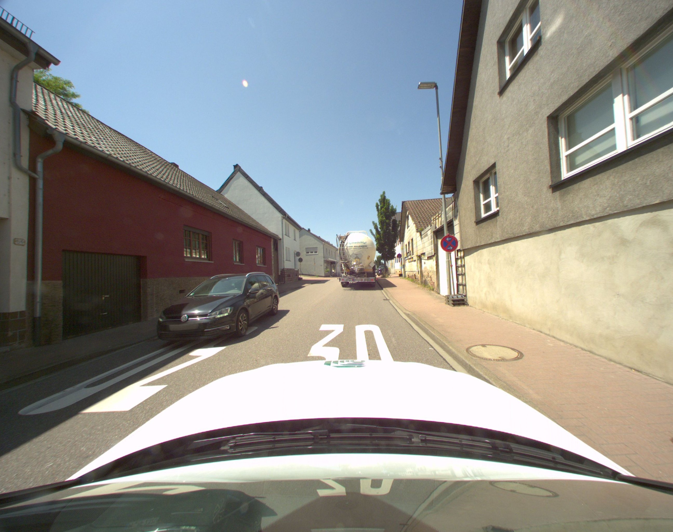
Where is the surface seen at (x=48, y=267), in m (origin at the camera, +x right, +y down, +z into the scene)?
(-6.58, 0.08, 5.66)

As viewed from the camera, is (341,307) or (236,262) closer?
(341,307)

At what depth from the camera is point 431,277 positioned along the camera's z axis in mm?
13539

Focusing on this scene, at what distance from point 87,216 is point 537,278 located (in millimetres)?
10596

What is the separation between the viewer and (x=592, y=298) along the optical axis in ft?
11.7

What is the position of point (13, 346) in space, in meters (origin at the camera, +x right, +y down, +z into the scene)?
(-6.56, 1.61, 5.04)

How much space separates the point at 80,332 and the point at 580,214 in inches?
427

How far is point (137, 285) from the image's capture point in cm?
825

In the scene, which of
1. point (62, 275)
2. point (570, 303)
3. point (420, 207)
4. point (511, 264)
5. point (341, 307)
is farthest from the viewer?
point (420, 207)

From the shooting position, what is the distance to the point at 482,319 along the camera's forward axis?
6.02 meters

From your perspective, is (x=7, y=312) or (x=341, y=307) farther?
(x=341, y=307)

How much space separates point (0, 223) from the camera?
515cm

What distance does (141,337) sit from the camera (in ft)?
20.9

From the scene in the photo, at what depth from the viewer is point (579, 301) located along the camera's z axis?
380cm

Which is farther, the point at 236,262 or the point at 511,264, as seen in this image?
the point at 236,262

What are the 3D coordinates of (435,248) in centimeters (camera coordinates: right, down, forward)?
(462, -79, 1240)

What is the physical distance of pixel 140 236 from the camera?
8.27 metres

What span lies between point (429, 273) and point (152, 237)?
12.8 m

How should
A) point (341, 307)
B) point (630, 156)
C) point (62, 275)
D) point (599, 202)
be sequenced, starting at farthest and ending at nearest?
point (341, 307) → point (62, 275) → point (599, 202) → point (630, 156)

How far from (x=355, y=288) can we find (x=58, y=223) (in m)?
14.0

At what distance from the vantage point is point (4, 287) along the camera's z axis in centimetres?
511

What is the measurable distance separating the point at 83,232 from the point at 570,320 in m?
10.7

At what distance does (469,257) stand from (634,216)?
504cm
